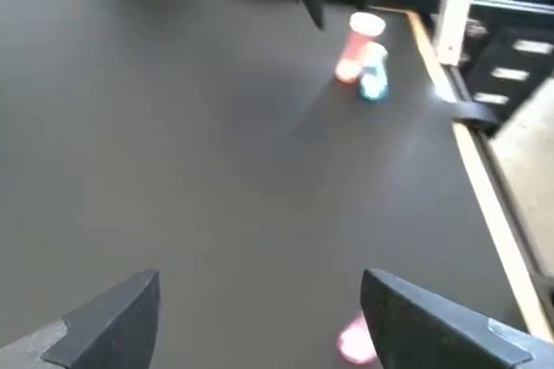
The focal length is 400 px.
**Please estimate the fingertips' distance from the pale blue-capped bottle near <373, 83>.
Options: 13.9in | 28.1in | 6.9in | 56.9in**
13.9in

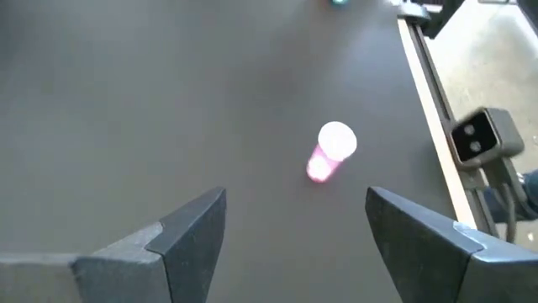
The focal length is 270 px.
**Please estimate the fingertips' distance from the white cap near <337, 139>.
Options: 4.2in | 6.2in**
4.2in

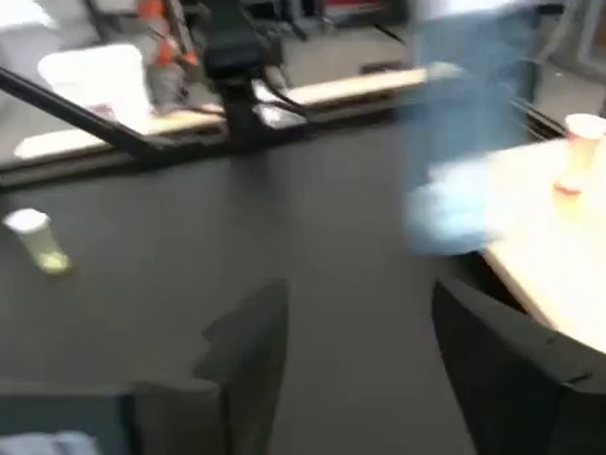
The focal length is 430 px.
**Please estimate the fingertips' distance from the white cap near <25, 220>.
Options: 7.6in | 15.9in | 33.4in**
15.9in

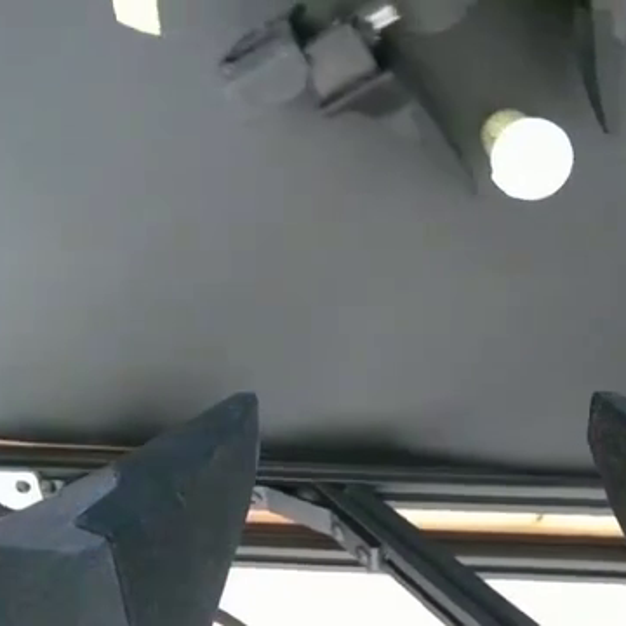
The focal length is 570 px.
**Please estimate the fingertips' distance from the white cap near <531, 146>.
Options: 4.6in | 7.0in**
4.6in

